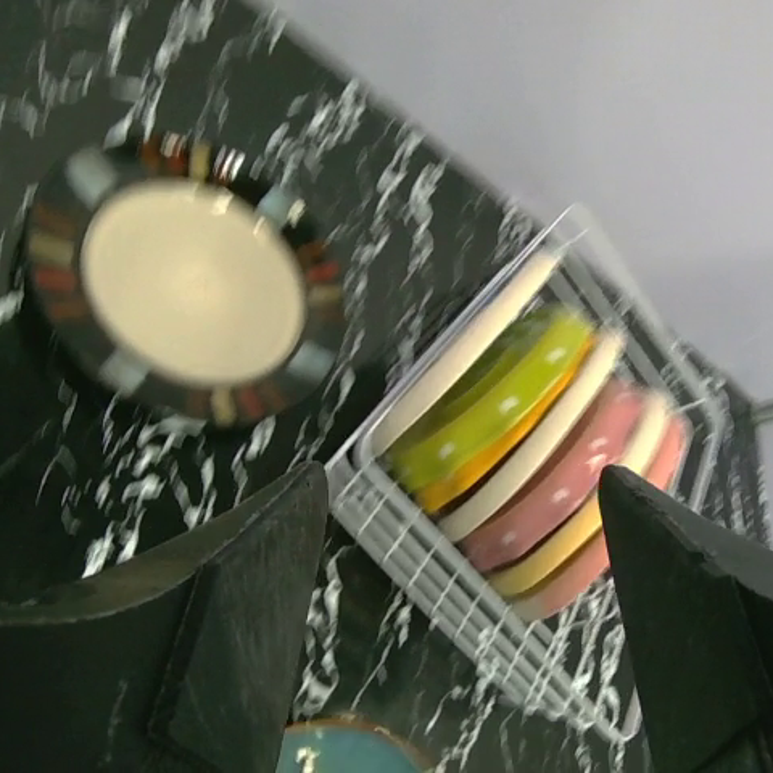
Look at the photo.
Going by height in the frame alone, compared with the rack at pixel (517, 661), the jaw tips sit higher.
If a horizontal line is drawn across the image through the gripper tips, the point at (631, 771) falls below it.
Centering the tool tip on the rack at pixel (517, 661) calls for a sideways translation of 37 mm to the right.
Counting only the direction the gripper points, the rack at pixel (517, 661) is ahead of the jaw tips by 92 mm.
